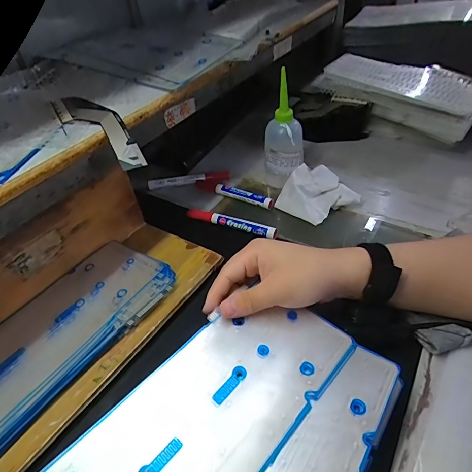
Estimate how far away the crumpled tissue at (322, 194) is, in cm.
51.8
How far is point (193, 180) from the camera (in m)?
0.577
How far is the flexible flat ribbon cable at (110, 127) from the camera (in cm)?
32.9
